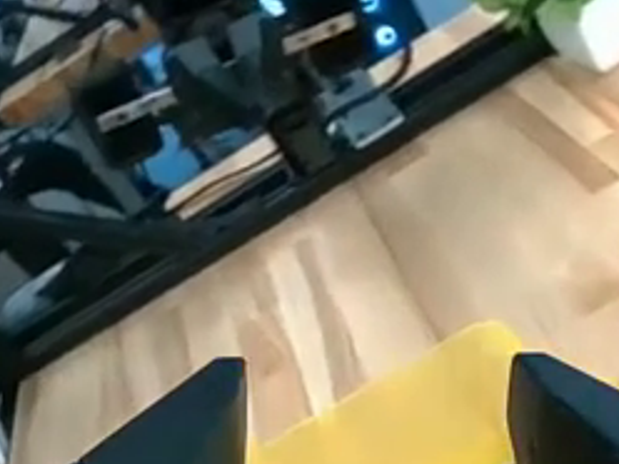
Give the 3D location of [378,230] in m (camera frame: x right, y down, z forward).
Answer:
(0.056, -0.001, 0.669)

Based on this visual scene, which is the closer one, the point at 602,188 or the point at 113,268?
the point at 602,188

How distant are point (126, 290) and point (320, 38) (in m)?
0.369

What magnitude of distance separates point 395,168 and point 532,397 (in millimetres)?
626

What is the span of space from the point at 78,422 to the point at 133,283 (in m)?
0.152

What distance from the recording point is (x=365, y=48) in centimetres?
51.4

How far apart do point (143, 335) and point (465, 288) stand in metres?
0.317

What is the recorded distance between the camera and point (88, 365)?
745 mm

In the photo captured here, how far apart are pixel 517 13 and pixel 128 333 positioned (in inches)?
17.18

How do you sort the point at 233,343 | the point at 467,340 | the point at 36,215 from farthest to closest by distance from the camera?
the point at 36,215 > the point at 233,343 > the point at 467,340

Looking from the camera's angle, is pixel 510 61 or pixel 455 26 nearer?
pixel 510 61

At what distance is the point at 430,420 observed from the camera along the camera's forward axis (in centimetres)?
45.3

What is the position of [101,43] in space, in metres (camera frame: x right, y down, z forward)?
(-0.424, -0.383, 1.673)

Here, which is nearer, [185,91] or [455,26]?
[185,91]

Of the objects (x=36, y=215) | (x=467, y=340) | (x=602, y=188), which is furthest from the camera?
(x=36, y=215)

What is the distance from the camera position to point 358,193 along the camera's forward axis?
2.395 feet

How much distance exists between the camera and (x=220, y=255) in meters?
0.769

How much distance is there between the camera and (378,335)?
57.2 cm

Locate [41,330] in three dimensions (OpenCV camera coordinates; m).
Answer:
(-0.265, 0.098, 0.803)

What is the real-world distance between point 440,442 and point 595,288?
13.9cm

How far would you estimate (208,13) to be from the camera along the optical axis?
1.619 ft

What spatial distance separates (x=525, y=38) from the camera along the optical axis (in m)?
0.739

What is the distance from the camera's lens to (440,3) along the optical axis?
3116mm
